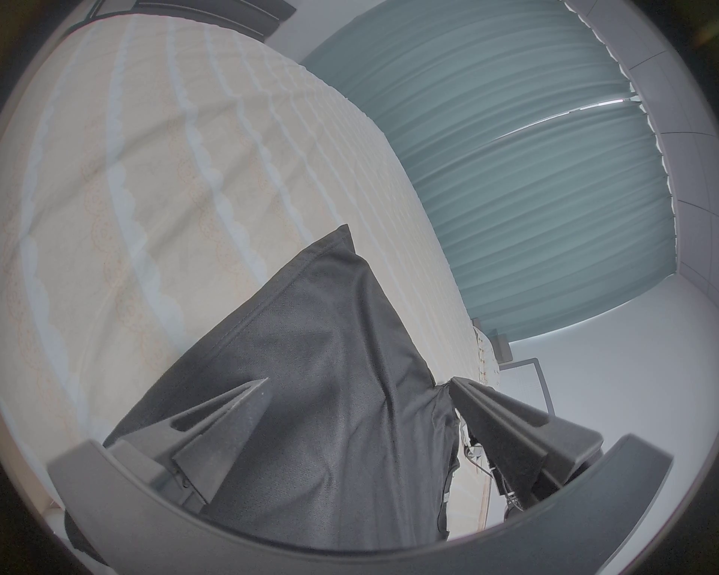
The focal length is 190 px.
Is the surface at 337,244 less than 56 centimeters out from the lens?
yes
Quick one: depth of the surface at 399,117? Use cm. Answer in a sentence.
The distance between the lens and the surface at 399,117 is 116.2 centimeters.
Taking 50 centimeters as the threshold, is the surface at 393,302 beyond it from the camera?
no
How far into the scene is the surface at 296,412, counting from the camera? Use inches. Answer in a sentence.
The surface at 296,412 appears at a camera distance of 5.0 inches.
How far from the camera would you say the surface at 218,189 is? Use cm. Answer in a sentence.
From the lens, the surface at 218,189 is about 13.0 centimeters away.
